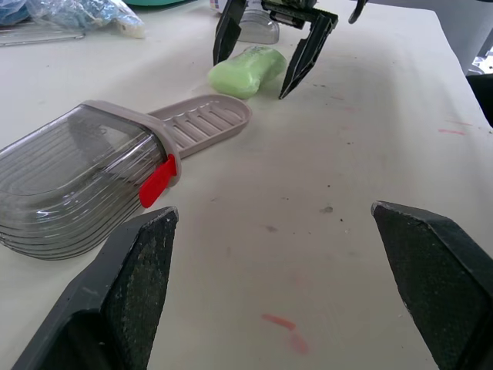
**Can I get the width of the green soap bar at (x=239, y=76), in cm? Roughly is fine. Leave out the unit.**
3

**Which is the far one, the green soap bar at (x=239, y=76) or the red latch at (x=155, y=185)?**
green soap bar

